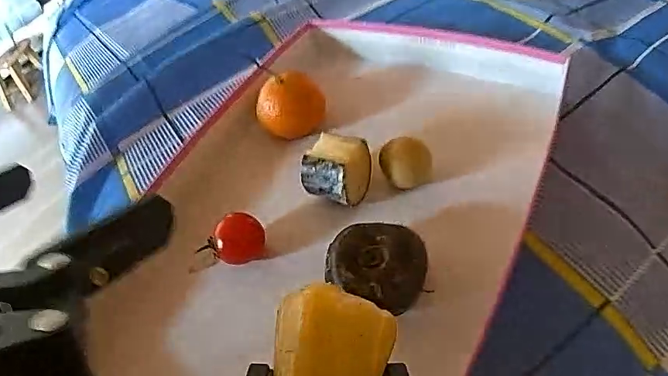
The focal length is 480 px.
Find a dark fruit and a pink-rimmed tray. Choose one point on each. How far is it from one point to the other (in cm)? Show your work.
Dark fruit: at (376, 263), depth: about 19.2 cm
Pink-rimmed tray: at (174, 339), depth: about 22.2 cm
Offset in the image plane: about 10.2 cm
Depth offset = 22.2 - 19.2 = 3.0 cm
Total distance = sqrt(offset in the image plane^2 + depth offset^2) = sqrt(10.2^2 + 3.0^2) = 10.6 cm
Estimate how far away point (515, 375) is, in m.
0.177
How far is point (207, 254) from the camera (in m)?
0.248
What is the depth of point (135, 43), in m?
0.452
